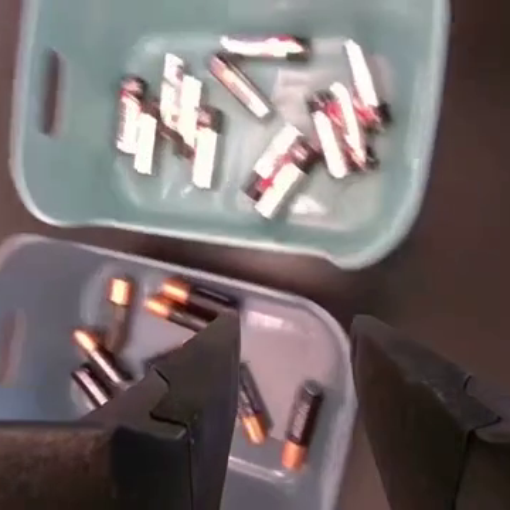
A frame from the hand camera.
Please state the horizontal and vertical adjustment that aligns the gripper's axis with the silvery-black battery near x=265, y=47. The in-plane displacement from the gripper axis to the silvery-black battery near x=265, y=47 amounts to 4 mm left and 81 mm up.
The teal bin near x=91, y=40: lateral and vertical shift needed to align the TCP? Getting the TCP in line with the teal bin near x=91, y=40 takes 108 mm left and 86 mm up.
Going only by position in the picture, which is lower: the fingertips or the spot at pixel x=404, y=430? The spot at pixel x=404, y=430 is lower in the picture.
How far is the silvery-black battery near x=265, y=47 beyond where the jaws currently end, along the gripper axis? The gripper's remaining advance to be level with the silvery-black battery near x=265, y=47 is 198 mm.
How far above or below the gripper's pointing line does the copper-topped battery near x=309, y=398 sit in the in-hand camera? Seen from the wrist camera, the copper-topped battery near x=309, y=398 sits off the gripper axis vertically, at 113 mm down.
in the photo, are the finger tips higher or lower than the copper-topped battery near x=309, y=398 The finger tips are higher in the photo.
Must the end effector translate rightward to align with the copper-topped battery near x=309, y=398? Yes
